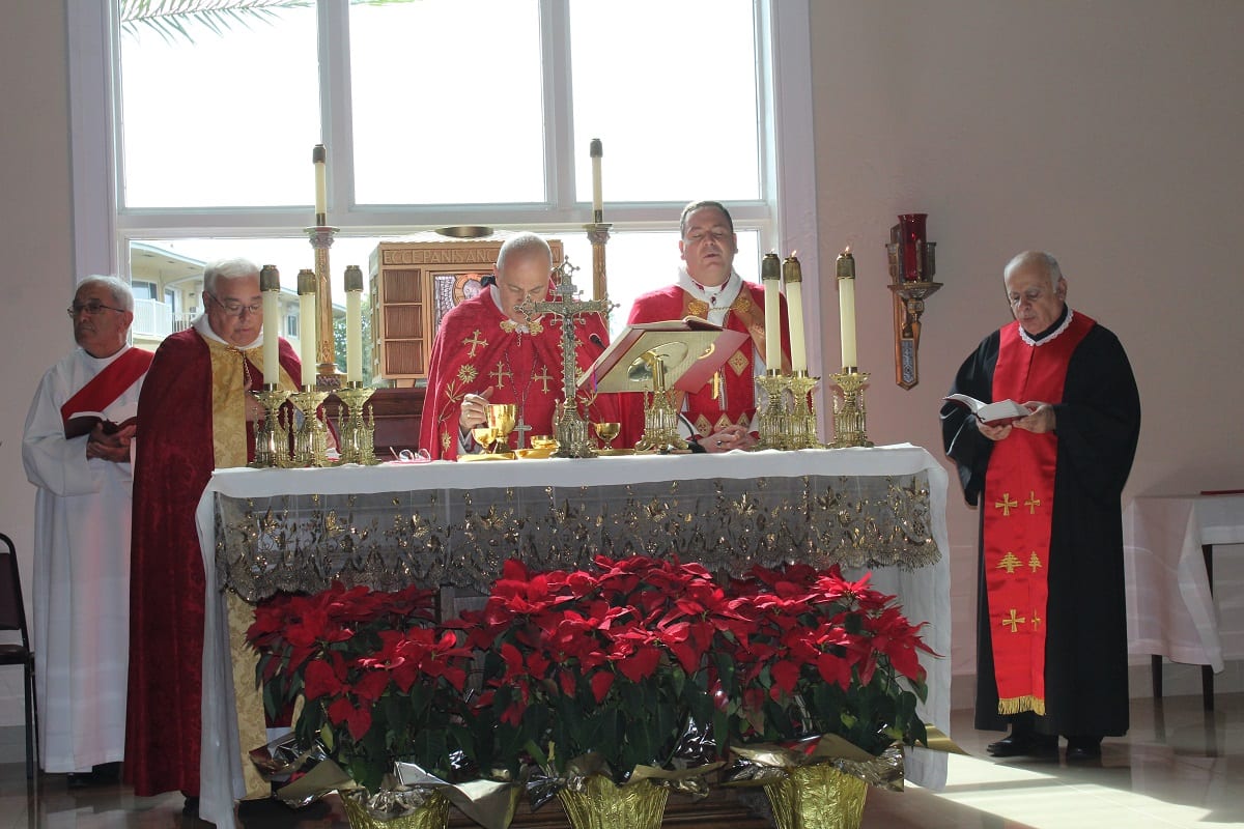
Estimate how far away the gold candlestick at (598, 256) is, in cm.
524.8
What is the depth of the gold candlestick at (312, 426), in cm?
391.4
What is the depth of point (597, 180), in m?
4.930
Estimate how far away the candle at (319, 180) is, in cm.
517.2
